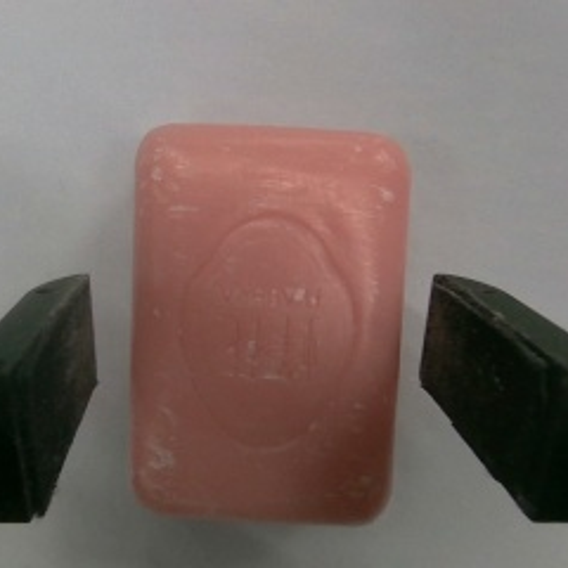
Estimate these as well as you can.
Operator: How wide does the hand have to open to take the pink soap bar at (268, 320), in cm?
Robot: 4.9 cm, roughly.
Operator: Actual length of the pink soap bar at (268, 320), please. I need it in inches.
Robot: 2.9 in or so.
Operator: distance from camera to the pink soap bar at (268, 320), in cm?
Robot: 9.2 cm, roughly.
